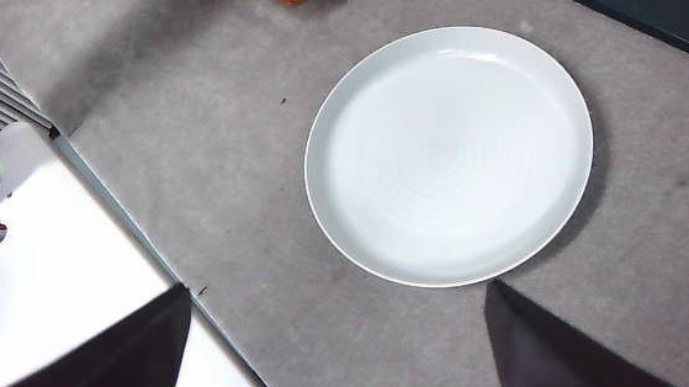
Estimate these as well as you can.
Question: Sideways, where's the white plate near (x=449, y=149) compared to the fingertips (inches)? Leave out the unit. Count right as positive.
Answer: +2.9

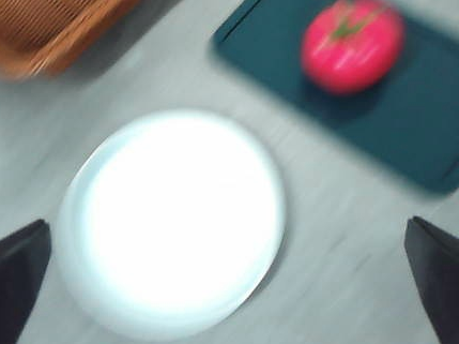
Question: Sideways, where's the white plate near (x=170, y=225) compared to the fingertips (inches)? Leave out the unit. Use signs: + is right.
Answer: -2.0

